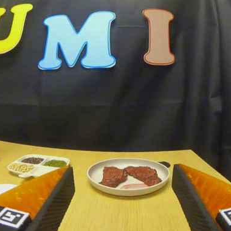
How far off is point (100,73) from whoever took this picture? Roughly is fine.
81 centimeters.
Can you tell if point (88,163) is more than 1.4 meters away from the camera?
No.
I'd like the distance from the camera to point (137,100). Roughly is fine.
82 centimeters.
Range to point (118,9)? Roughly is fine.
78 centimeters.
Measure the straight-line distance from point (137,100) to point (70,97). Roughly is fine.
28 centimeters.
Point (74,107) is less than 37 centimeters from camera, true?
No.
